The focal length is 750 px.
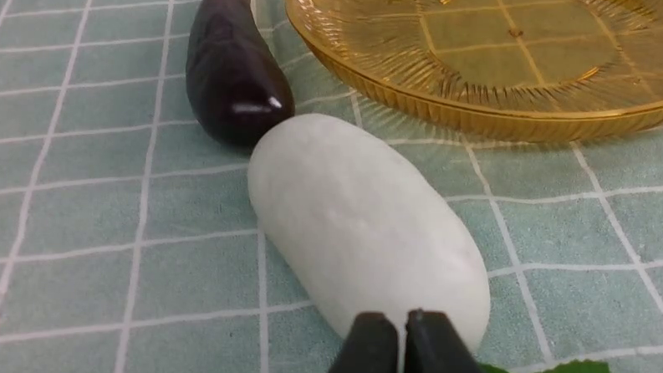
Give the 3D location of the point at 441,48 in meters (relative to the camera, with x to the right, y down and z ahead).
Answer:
(0.058, -0.073, 0.396)

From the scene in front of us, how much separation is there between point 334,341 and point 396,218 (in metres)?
0.055

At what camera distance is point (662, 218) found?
0.296 metres

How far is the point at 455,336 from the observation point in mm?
104

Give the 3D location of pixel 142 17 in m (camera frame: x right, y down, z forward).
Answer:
(-0.106, -0.096, 0.437)

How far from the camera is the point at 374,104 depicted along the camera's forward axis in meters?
0.354

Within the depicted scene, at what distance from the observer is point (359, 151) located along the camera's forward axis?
0.266 meters

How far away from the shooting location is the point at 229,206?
318 mm

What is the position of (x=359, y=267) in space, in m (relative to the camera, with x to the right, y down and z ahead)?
(0.009, 0.025, 0.233)

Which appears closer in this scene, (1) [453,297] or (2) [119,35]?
(1) [453,297]

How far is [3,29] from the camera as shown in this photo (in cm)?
43.3

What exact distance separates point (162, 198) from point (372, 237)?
122 millimetres

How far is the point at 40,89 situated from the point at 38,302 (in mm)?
140

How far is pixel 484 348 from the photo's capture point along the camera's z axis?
261 millimetres

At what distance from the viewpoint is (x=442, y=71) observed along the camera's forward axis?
380 millimetres

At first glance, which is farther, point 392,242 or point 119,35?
point 119,35

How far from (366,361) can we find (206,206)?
0.751 feet

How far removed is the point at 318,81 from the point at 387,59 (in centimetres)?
4.0

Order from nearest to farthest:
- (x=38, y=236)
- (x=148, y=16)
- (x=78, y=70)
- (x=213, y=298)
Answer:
(x=213, y=298), (x=38, y=236), (x=78, y=70), (x=148, y=16)

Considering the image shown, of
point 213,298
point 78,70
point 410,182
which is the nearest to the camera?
point 410,182

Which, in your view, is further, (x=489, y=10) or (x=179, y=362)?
(x=489, y=10)

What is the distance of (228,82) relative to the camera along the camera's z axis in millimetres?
323

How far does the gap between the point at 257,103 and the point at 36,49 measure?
0.164m
